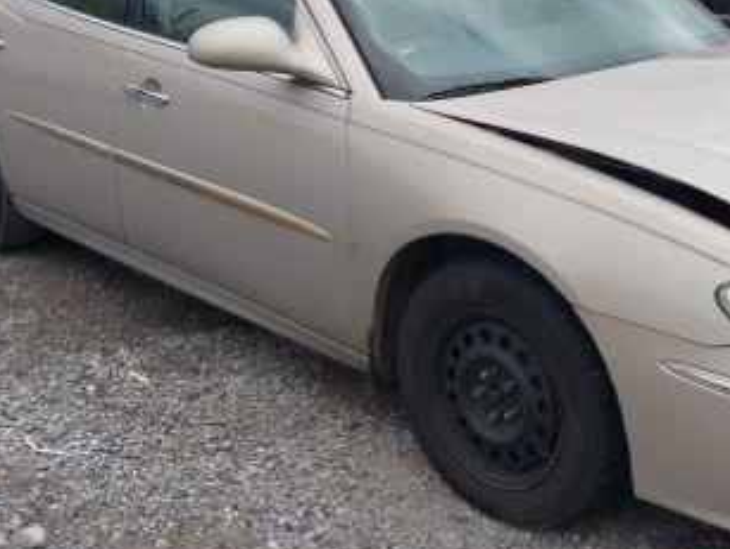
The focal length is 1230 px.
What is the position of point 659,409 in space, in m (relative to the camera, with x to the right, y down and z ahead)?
(0.66, 0.30, 2.70)

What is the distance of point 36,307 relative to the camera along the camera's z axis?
15.8 ft

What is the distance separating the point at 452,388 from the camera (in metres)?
3.25

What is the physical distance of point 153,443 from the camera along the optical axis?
376 cm

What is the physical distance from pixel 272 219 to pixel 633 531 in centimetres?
136

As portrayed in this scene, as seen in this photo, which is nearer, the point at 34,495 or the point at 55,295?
the point at 34,495

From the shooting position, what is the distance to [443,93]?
11.0 feet

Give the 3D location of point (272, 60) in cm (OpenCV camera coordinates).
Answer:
(-25, -58, 339)

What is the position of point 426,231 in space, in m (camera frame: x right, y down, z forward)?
(0.16, -0.11, 3.14)

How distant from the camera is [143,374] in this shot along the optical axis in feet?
13.8

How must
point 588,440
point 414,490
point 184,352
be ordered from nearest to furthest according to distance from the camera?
point 588,440 → point 414,490 → point 184,352

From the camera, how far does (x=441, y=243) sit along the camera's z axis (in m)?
3.21

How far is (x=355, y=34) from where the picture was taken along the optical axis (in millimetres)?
3479

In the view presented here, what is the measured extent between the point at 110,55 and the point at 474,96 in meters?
1.45

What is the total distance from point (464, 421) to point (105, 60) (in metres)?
1.84

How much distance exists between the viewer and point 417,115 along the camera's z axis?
10.6 ft

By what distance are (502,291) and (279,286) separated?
948 mm

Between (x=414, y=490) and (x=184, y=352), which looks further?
(x=184, y=352)

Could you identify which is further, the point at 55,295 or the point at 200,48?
the point at 55,295

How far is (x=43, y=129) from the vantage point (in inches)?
180

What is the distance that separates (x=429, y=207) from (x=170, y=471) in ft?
3.67

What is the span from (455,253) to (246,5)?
1.14 meters

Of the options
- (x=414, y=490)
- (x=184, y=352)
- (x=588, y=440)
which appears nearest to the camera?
(x=588, y=440)
